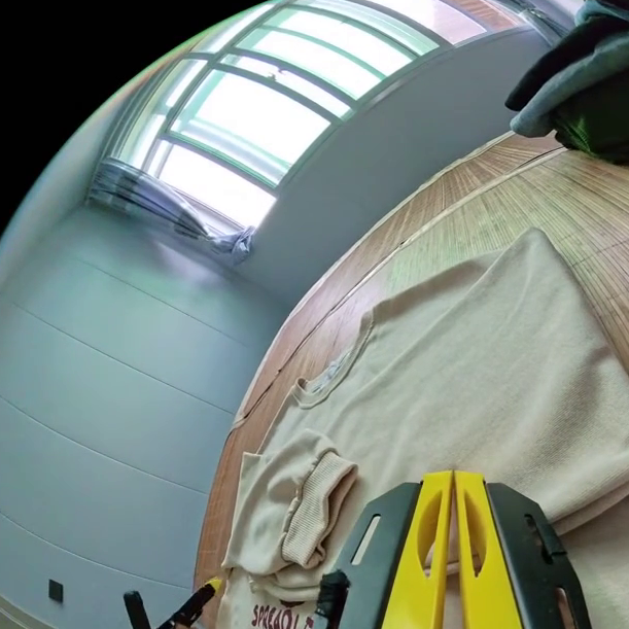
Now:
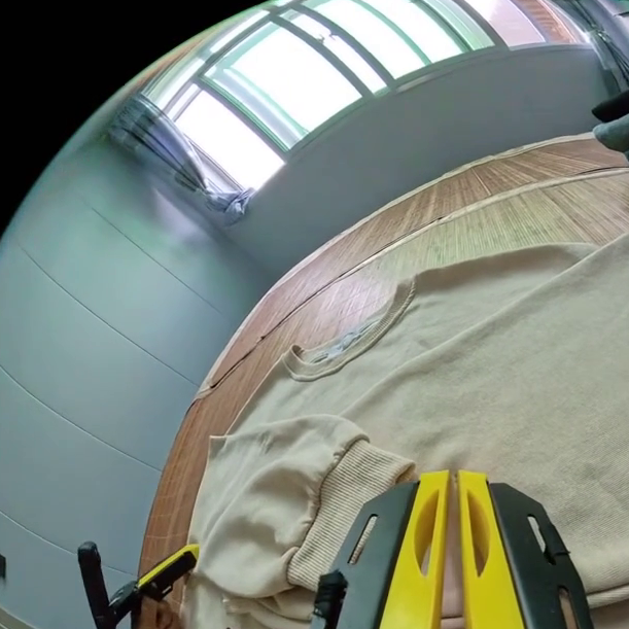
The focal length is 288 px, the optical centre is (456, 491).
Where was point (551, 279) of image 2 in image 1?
[462, 296]
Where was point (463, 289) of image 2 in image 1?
[406, 317]
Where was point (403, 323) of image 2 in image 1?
[365, 353]
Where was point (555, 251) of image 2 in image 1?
[471, 266]
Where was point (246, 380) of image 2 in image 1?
[268, 408]
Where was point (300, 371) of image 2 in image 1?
[303, 400]
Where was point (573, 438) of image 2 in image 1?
[445, 438]
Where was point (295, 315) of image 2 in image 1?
[303, 347]
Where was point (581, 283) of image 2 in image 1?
[482, 295]
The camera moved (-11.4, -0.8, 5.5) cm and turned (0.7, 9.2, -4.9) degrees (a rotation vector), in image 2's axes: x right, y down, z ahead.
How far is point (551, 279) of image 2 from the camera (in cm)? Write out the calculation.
In image 1: (462, 296)
Lens distortion: too large to triangulate
Depth ≈ 23.2 cm
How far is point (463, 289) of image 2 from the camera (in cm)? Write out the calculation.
In image 1: (406, 317)
Lens distortion: too large to triangulate
Depth ≈ 29.4 cm
